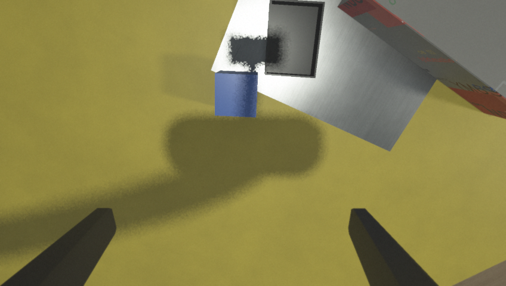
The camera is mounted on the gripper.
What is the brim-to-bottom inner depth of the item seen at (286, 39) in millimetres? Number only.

20

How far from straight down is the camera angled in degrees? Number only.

18

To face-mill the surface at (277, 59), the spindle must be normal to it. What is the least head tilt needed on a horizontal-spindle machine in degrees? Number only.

90

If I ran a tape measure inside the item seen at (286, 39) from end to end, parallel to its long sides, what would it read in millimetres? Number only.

64

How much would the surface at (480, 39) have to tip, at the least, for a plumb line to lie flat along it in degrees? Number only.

90

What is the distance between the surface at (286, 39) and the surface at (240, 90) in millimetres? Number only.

75

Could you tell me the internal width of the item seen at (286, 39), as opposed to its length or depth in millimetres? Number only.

46

